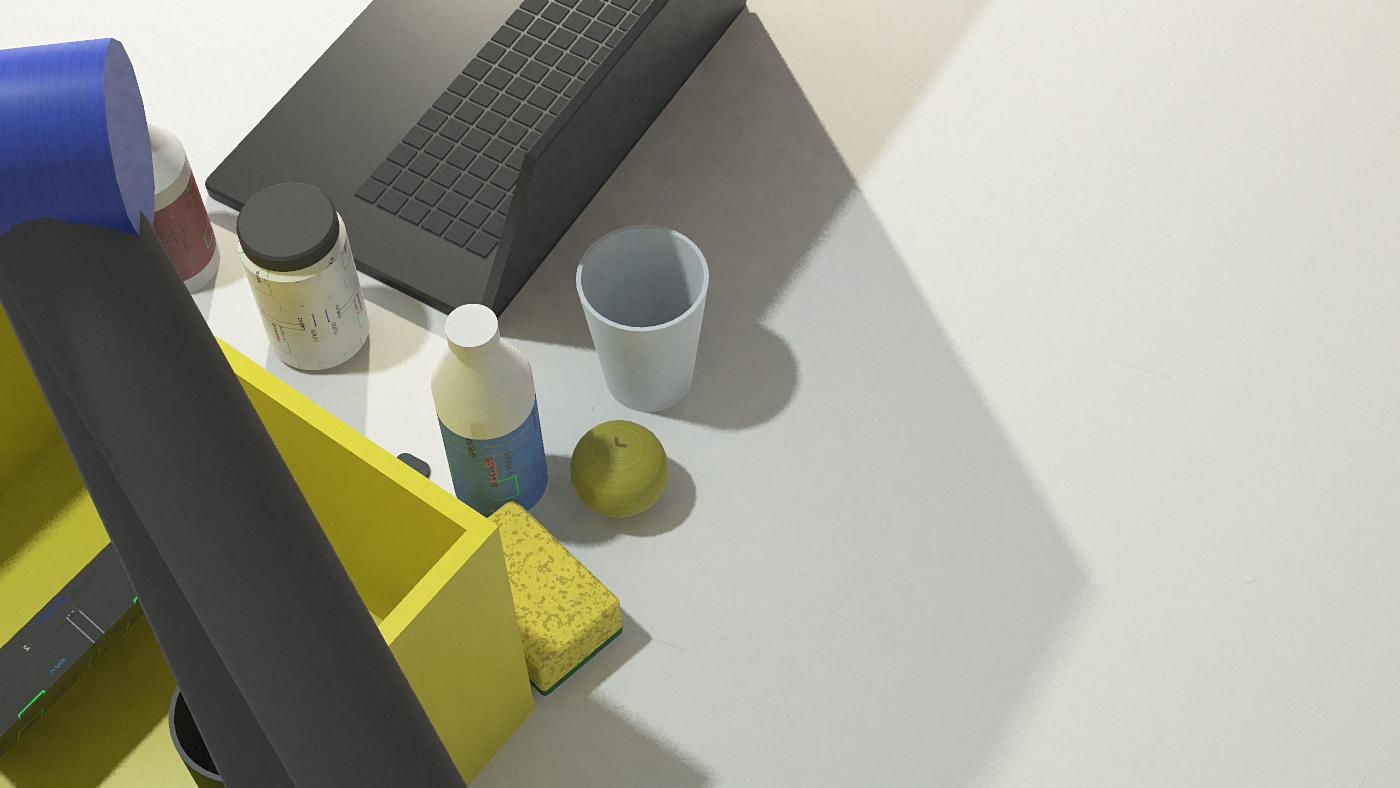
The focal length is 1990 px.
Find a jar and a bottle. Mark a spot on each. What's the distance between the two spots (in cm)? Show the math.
Jar: at (302, 276), depth: about 124.5 cm
Bottle: at (489, 416), depth: about 115.4 cm
Offset across the image: about 15.3 cm
Depth offset = 124.5 - 115.4 = 9.1 cm
Total distance = sqrt(offset across the image^2 + depth offset^2) = sqrt(15.3^2 + 9.1^2) = 17.8 cm
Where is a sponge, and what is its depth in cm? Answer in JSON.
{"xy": [553, 600], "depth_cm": 118.9}
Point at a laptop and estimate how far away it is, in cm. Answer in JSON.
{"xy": [463, 128], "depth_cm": 143.1}
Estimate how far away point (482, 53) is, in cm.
147.1
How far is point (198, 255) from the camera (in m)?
1.350
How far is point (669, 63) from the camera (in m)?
1.358
